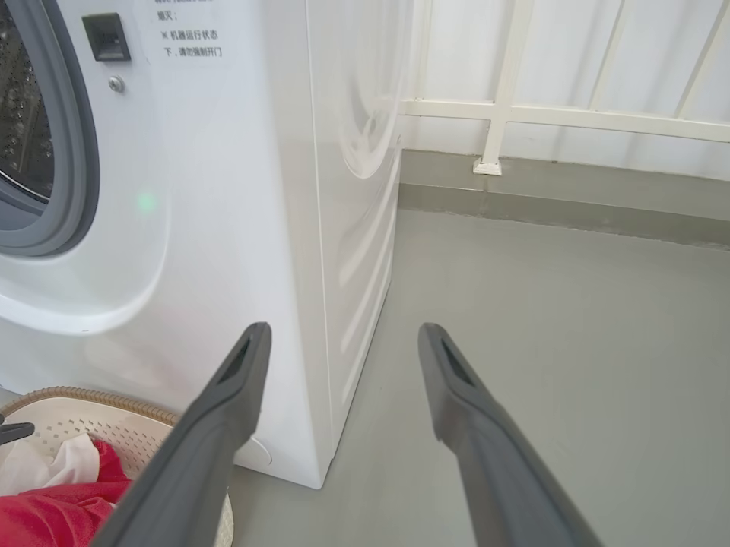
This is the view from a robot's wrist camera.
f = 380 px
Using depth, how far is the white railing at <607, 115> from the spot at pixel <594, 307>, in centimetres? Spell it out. fifty-two centimetres
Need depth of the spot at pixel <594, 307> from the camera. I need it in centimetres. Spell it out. seventy-five centimetres
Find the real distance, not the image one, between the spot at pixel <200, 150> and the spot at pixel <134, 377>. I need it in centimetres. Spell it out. twenty-eight centimetres
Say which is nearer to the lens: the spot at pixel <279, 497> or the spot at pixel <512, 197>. the spot at pixel <279, 497>
